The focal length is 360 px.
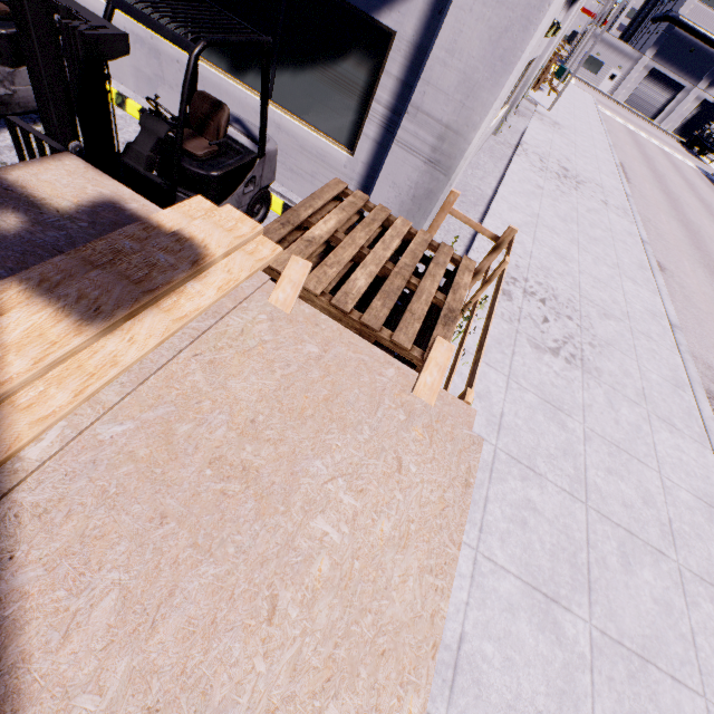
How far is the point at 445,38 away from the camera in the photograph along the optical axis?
387cm

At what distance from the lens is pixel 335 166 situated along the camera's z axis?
545cm

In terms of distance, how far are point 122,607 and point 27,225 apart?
6.05 ft

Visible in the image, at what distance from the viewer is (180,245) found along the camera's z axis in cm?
194

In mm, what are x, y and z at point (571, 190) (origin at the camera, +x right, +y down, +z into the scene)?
(7435, -5774, 12359)

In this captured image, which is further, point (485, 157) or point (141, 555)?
point (485, 157)

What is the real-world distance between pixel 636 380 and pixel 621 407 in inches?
41.6

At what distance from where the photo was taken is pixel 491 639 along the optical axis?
2.95 meters

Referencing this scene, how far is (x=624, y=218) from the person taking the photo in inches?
500

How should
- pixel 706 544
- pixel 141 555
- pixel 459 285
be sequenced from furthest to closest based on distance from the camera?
pixel 706 544 → pixel 459 285 → pixel 141 555

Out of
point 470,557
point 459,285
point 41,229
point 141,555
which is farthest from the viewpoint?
point 459,285

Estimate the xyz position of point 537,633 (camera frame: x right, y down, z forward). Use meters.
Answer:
(1.57, 2.41, 3.12)

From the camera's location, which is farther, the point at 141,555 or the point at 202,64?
the point at 202,64

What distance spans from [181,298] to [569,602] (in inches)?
166

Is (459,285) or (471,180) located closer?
(459,285)

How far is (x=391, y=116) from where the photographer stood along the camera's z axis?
473cm

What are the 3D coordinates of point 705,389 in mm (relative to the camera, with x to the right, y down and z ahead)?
(7473, 705, 7652)

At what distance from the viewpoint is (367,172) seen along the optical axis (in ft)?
17.4

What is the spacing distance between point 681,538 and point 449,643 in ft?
12.0

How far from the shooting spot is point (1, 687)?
90 cm

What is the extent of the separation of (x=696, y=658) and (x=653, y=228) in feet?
53.3

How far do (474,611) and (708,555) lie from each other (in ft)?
12.0

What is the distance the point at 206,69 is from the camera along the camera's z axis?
17.5 ft
